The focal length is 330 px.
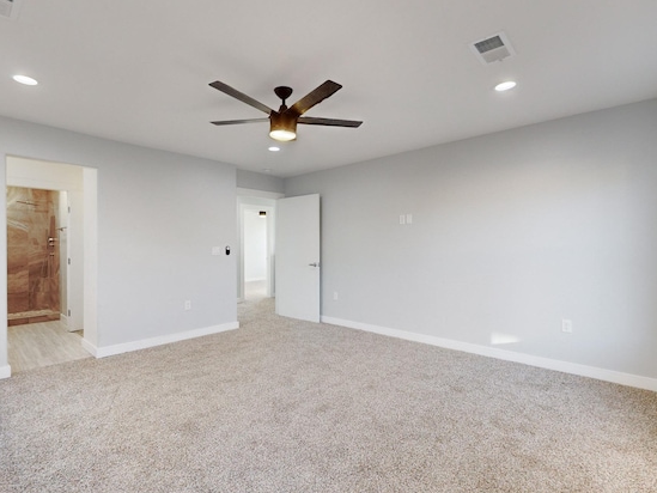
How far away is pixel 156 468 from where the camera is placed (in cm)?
190

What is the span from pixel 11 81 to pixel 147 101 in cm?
89

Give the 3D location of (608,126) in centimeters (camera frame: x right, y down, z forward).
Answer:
(253, -109, 296)

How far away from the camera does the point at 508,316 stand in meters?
3.55

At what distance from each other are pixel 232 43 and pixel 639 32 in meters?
2.37

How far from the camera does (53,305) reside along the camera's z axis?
5802 mm

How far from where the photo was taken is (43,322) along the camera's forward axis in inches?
210

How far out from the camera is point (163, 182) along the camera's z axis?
430 centimetres

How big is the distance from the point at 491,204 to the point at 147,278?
164 inches

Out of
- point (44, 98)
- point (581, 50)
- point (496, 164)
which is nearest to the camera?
point (581, 50)

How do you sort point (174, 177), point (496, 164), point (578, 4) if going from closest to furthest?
point (578, 4) < point (496, 164) < point (174, 177)

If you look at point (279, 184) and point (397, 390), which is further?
point (279, 184)

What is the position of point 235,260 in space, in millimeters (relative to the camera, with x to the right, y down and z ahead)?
(-1411, 206, 5081)

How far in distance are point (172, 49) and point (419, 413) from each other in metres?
2.99

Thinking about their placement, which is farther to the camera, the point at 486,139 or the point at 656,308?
the point at 486,139

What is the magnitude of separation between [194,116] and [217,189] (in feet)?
5.76

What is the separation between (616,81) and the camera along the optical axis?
247 centimetres

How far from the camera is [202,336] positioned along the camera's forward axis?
4.58m

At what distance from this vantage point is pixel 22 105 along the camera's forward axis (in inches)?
115

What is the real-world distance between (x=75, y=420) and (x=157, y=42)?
262cm

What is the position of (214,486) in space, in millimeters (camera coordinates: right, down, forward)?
(-591, 1250, 1758)

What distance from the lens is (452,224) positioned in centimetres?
397

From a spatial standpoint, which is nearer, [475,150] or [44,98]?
[44,98]
